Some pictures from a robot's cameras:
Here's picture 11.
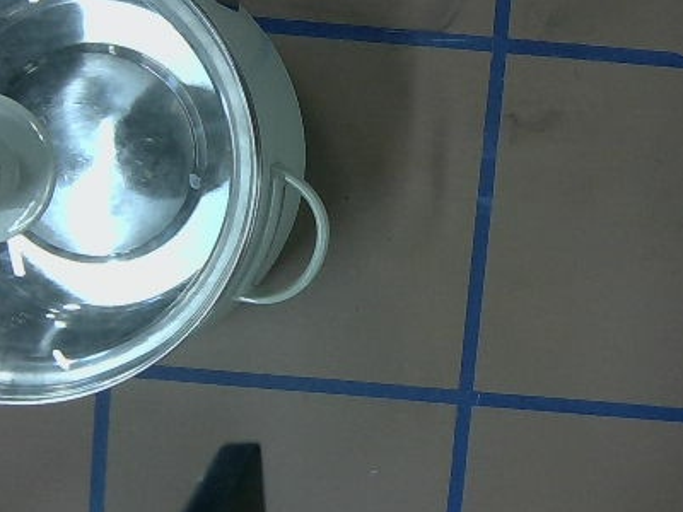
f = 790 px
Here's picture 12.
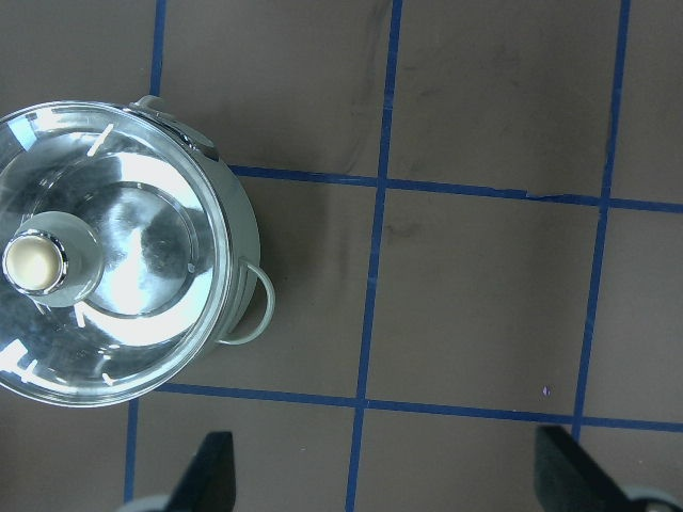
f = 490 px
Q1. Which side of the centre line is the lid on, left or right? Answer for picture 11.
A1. left

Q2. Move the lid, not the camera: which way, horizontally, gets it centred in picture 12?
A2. right

